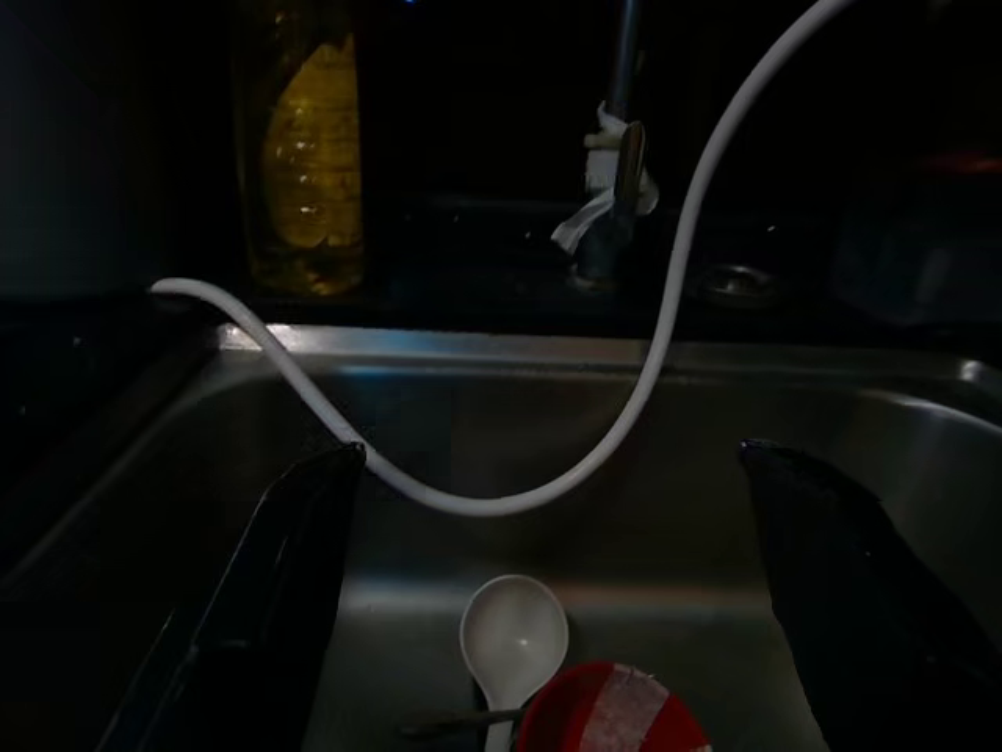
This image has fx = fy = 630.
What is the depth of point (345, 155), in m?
0.411
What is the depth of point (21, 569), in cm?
23.4
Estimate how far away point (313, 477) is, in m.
0.085
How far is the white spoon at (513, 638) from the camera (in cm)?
43.2
